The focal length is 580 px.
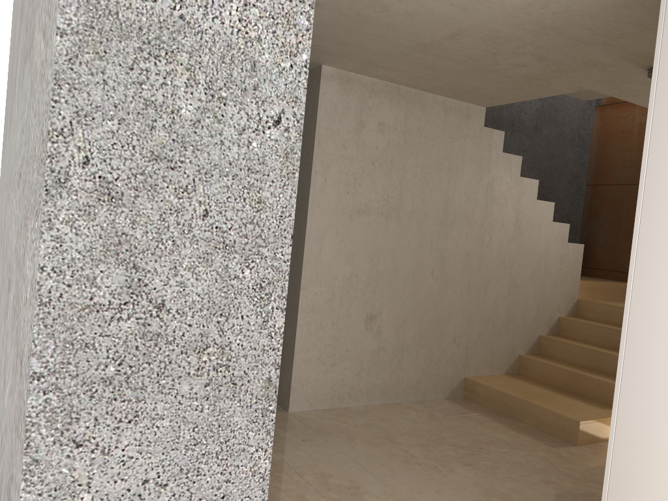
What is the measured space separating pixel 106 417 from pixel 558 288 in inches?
222

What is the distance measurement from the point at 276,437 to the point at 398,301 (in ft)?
4.93

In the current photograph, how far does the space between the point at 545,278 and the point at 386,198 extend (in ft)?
6.53

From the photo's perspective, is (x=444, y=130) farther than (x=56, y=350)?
Yes

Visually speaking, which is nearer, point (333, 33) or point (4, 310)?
point (4, 310)

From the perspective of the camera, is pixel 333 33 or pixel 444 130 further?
pixel 444 130

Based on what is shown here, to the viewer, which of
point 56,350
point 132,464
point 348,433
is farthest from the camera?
point 348,433

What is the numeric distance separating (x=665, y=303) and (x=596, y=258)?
505 cm

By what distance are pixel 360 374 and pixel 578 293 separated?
2.61 meters

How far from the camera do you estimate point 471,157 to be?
4.87 meters

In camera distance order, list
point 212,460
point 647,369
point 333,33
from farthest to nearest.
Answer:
point 333,33 > point 647,369 > point 212,460

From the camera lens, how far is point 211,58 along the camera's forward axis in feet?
1.52

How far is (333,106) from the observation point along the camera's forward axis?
416 cm

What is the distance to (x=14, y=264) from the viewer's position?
0.80 metres

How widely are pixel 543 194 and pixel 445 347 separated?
8.55ft

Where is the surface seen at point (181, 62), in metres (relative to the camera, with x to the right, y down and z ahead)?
(-0.12, -0.15, 0.45)

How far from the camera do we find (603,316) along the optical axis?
5483 mm

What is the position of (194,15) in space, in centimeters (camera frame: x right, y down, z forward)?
(-11, -18, 45)

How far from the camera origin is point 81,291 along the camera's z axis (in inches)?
16.9

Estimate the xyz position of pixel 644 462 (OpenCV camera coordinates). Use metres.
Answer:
(1.10, 0.75, 2.04)

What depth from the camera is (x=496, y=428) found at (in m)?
4.27

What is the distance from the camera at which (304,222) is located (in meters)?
4.17

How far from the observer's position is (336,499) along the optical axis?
2.92 m
